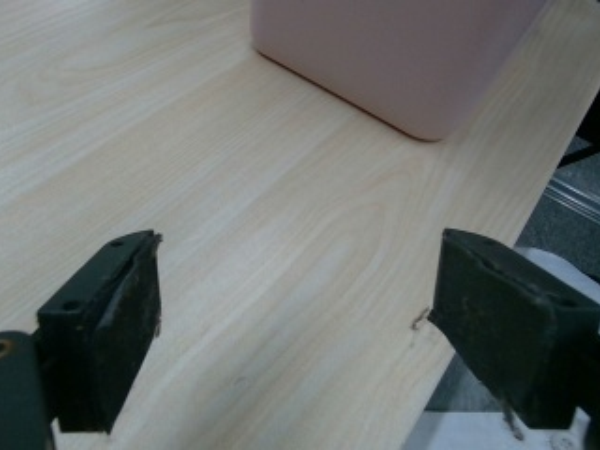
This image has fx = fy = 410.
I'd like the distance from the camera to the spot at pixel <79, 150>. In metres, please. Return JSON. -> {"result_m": 0.197}
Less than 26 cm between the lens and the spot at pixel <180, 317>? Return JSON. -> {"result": true}
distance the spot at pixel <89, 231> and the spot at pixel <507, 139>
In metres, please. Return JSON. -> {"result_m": 0.240}
